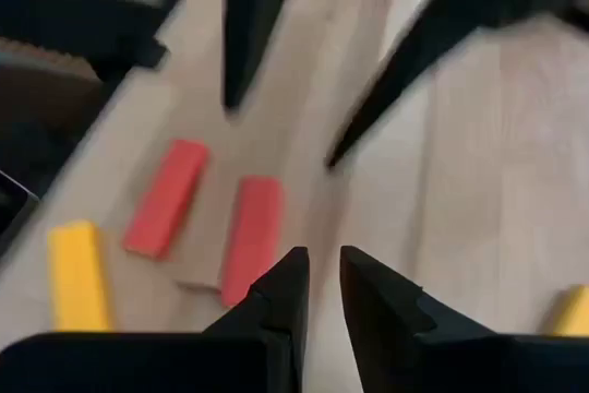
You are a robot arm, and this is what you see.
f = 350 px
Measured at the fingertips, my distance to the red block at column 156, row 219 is 12.6 cm.
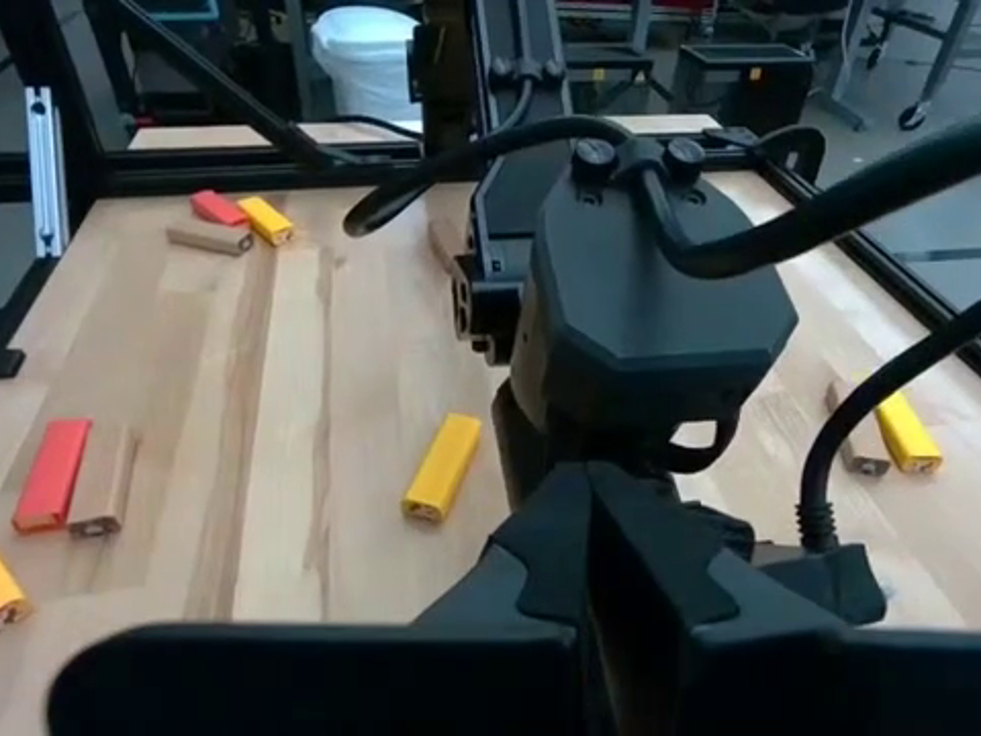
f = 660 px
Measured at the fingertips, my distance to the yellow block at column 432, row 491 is 28.0 cm.
